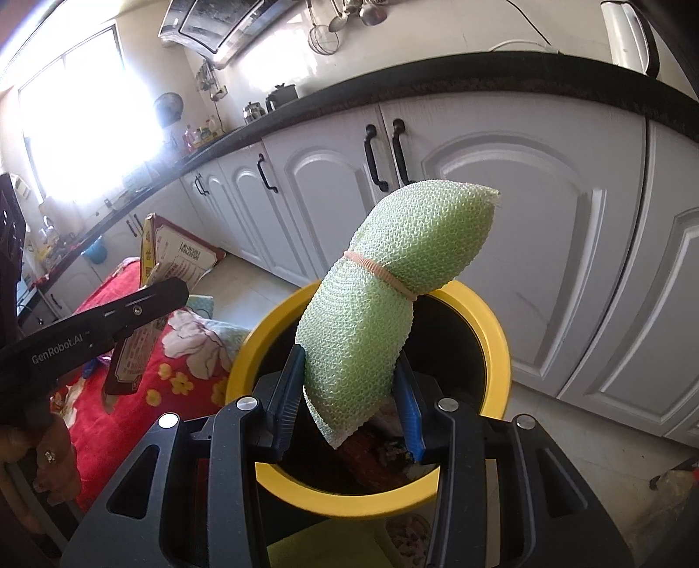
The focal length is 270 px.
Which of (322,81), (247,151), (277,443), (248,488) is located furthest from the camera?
(322,81)

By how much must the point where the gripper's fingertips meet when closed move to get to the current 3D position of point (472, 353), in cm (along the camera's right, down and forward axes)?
(12.7, 3.2, 11.9)

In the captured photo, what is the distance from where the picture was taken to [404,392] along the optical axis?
3.52 inches

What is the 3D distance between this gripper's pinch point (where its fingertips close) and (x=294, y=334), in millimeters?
213

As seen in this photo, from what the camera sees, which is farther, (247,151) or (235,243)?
(235,243)

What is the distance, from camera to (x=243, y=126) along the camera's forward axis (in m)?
0.585

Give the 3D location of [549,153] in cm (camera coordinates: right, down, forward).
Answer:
(25.0, -16.6, 23.0)

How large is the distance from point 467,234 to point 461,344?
20.9 centimetres

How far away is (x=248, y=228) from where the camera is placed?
110.5cm

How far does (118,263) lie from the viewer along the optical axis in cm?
125.5

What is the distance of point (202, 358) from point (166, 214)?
168.9cm

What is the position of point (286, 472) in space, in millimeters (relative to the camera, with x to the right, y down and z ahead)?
(-53, 161, 188)

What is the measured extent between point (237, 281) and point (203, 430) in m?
1.523

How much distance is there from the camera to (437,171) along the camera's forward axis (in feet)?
1.228

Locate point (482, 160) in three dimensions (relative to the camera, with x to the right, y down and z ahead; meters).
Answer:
(0.187, -0.176, 0.309)

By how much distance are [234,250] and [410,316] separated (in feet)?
5.224

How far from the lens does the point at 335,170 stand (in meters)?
0.527

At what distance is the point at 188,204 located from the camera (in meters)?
1.530

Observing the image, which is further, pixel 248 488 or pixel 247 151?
pixel 247 151

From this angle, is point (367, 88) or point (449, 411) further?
point (367, 88)

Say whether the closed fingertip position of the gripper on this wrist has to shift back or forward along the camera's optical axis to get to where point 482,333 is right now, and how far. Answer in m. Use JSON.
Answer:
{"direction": "forward", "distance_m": 0.092}

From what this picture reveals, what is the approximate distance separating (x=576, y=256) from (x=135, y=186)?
98.97 inches

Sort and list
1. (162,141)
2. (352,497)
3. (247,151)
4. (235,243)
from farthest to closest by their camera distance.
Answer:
(162,141) > (235,243) > (247,151) > (352,497)

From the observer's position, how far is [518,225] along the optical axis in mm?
330

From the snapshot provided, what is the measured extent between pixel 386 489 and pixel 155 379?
329mm

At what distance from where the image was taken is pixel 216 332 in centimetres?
27.9

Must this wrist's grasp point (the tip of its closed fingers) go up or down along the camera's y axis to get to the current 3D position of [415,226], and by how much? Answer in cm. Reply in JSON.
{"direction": "up", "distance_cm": 6.1}
